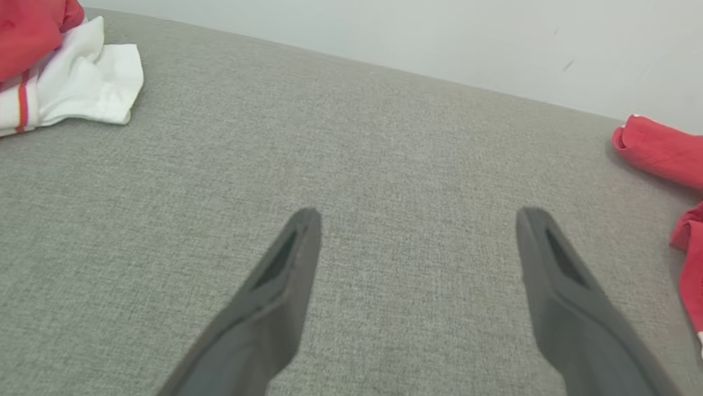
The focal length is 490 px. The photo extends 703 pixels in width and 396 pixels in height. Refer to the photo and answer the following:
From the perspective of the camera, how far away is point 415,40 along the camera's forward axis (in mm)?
618

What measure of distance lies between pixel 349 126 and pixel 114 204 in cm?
15.1

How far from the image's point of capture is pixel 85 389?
0.18 metres

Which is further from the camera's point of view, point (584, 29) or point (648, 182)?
point (584, 29)

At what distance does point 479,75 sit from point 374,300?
1.606ft

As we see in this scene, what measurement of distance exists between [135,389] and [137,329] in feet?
0.08

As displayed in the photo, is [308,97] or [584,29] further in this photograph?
[584,29]

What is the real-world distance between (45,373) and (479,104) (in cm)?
35.2

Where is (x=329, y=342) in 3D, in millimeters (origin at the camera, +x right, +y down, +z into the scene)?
(-9, 60, 201)

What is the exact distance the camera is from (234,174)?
0.27 m

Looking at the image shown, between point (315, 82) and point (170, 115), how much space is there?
0.12 m

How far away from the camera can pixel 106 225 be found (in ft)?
0.77

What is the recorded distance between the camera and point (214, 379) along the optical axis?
70mm

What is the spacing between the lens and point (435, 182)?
291mm

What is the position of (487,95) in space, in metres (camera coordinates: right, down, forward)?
(0.129, -0.097, 0.447)

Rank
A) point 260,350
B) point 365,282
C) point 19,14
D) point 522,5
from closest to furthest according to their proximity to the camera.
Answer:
point 260,350, point 365,282, point 19,14, point 522,5

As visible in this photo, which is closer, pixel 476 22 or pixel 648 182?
pixel 648 182

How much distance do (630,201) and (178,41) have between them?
1.235 feet

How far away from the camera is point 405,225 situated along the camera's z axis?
0.26m

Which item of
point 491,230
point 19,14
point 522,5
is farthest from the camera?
point 522,5

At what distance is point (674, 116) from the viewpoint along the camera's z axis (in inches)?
24.58

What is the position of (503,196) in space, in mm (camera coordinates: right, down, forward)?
(94, -1, 289)

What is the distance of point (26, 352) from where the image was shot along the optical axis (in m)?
0.19
